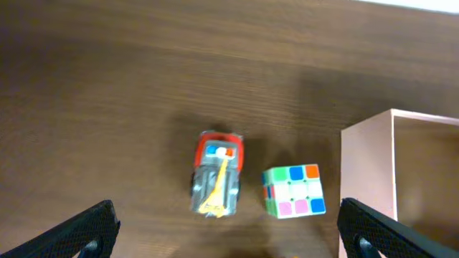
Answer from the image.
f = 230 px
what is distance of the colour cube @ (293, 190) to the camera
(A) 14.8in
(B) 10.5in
(B) 10.5in
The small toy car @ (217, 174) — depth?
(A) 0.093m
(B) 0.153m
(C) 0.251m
(C) 0.251m
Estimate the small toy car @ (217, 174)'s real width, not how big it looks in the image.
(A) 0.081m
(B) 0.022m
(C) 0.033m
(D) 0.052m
(D) 0.052m
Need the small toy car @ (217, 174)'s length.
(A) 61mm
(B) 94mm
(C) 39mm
(B) 94mm
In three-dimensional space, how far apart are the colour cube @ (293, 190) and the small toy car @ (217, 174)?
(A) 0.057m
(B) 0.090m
(B) 0.090m
